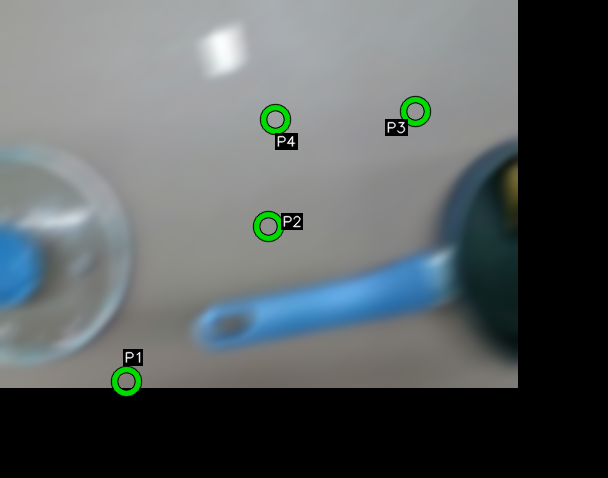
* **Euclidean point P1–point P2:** 17.1 cm
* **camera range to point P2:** 58.0 cm
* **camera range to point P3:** 57.1 cm
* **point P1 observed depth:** 59.1 cm
